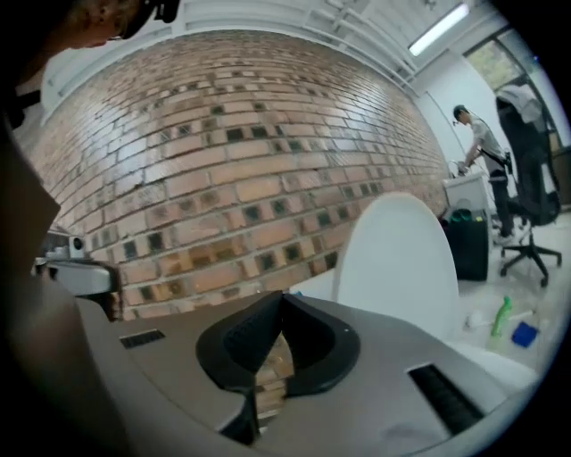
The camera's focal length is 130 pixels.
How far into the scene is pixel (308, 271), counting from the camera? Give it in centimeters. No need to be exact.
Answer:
About 36 centimeters.
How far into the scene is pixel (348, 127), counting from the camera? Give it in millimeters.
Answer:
About 472 millimeters.
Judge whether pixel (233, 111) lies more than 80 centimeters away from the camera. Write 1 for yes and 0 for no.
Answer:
0
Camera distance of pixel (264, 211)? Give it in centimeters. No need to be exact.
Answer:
About 34 centimeters.
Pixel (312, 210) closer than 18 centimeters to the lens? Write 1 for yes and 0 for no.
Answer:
0
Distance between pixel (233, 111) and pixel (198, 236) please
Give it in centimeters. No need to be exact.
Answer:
About 41 centimeters.
